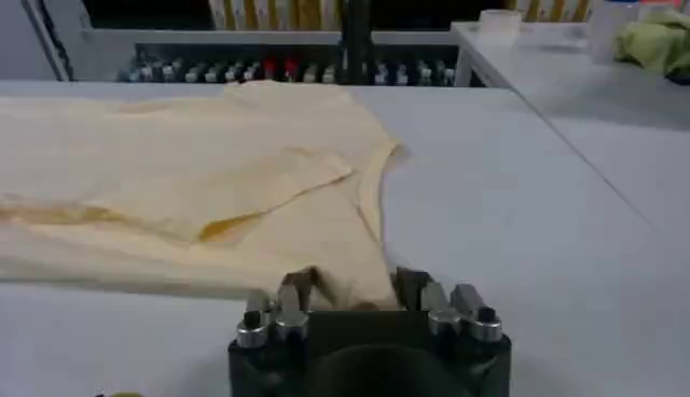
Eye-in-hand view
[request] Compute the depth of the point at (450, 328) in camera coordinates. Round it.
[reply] About 14 cm
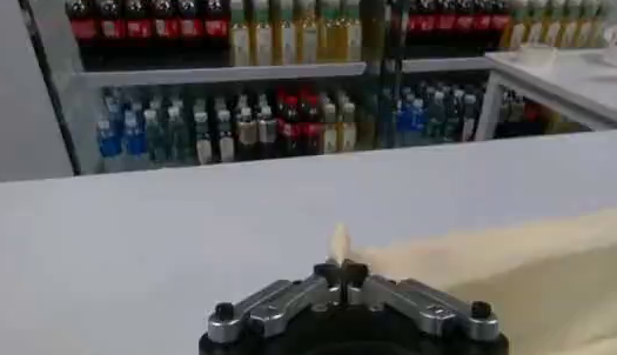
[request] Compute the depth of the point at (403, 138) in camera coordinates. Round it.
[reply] About 143 cm
